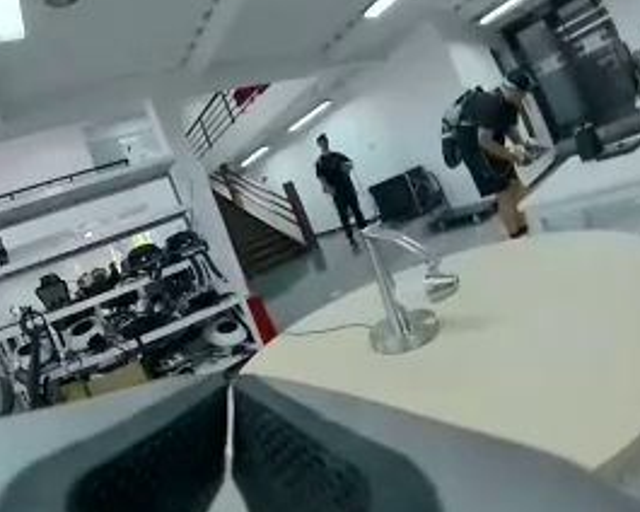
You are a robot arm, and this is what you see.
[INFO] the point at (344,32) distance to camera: 4.15 metres
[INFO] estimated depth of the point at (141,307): 2.73 metres
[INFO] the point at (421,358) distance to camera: 0.71 metres
